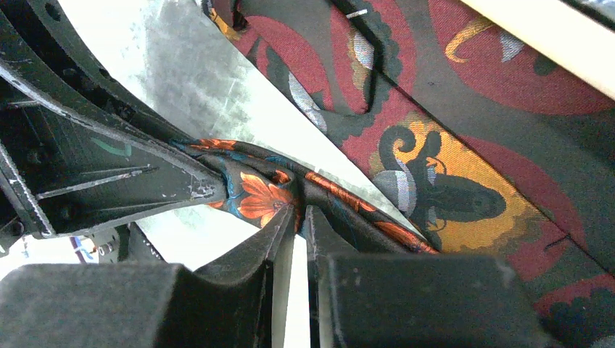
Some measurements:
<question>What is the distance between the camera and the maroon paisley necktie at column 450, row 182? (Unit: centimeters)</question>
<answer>11.0</answer>
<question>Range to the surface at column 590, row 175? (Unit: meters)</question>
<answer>0.088</answer>
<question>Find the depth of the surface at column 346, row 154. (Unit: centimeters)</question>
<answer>13.2</answer>
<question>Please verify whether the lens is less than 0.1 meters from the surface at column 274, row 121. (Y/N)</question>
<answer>N</answer>
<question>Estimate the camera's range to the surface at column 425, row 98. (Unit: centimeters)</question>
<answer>11.0</answer>
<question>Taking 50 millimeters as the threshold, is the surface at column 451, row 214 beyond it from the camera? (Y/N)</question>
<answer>Y</answer>
